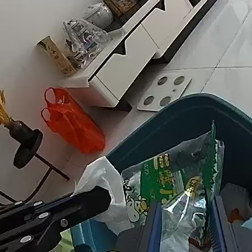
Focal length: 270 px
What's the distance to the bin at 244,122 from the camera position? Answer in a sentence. In camera coordinates, the bin at 244,122 has a depth of 0.224 m.
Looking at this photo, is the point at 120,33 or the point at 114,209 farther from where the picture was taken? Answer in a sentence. In terms of distance to the camera, between the point at 120,33 and the point at 114,209 the larger belongs to the point at 120,33.
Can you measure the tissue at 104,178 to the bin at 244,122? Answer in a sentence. The distance from the tissue at 104,178 to the bin at 244,122 is 0.129 m.
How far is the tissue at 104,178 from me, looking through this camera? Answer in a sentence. The tissue at 104,178 sits 0.204 m from the camera.
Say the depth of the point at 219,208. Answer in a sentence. The camera is separated from the point at 219,208 by 0.095 m.
